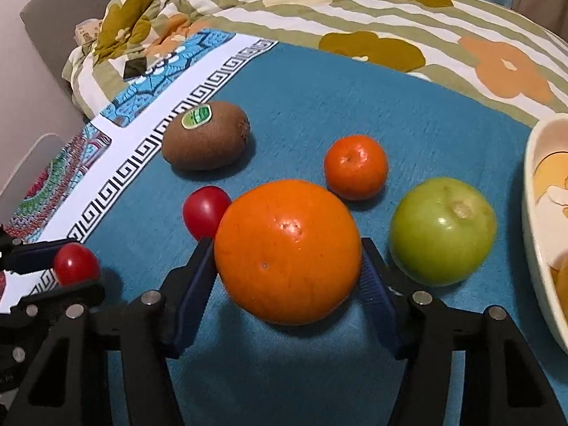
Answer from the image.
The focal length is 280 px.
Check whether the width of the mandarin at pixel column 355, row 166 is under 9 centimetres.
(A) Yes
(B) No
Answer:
(A) Yes
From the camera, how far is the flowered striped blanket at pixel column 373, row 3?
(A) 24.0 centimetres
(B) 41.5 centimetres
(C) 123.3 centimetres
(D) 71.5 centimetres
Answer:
(D) 71.5 centimetres
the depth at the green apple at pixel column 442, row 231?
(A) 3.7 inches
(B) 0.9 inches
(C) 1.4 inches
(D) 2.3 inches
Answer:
(A) 3.7 inches
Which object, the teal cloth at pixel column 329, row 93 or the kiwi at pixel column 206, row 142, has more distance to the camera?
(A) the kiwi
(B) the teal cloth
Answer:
(B) the teal cloth
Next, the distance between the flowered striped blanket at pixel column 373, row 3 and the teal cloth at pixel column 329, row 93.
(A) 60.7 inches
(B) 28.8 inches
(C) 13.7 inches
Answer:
(B) 28.8 inches
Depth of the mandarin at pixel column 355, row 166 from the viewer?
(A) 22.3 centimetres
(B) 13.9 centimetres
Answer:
(B) 13.9 centimetres
